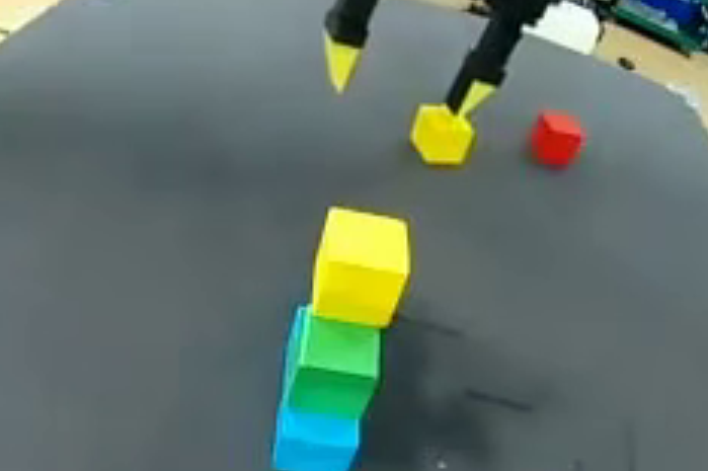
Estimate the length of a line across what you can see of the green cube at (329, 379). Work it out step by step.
True size ~ 3.6 cm
Edge pixels: (324, 415), (339, 323)
Size in pixels = sqrt((339 - 324)**2 + (415 - 323)**2) = 93 px
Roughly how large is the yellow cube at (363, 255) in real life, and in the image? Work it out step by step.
True size ~ 4.0 cm
Edge pixels: (352, 319), (371, 215)
Size in pixels = sqrt((371 - 352)**2 + (319 - 215)**2) = 106 px
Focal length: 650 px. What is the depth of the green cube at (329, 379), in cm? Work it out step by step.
Depth = focal length * true size / size in pixels = 650 * 3.6 / 93 = 25.2 cm
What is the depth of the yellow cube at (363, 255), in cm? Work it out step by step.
Depth = focal length * true size / size in pixels = 650 * 4.0 / 106 = 24.5 cm
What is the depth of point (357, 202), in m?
0.397
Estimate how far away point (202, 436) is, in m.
0.263
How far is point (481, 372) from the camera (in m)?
0.318
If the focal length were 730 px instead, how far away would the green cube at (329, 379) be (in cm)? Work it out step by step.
Depth = focal length * true size / size in pixels = 730 * 3.6 / 93 = 28.3 cm
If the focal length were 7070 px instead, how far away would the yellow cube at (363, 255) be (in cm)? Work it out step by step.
Depth = focal length * true size / size in pixels = 7070 * 4.0 / 106 = 266.8 cm
